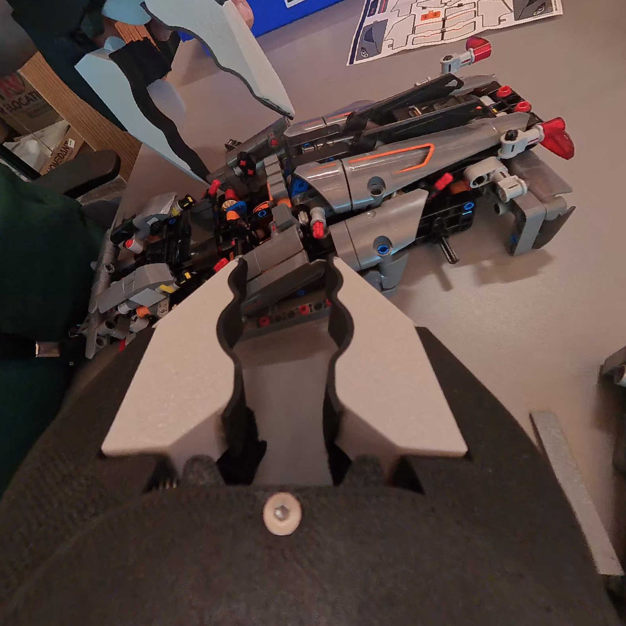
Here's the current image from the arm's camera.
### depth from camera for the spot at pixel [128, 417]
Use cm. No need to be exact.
7cm

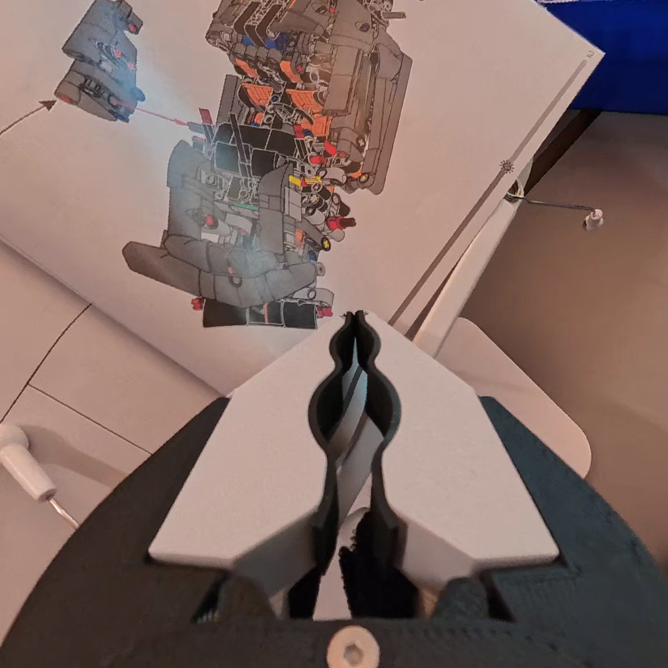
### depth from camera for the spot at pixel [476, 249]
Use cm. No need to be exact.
17cm

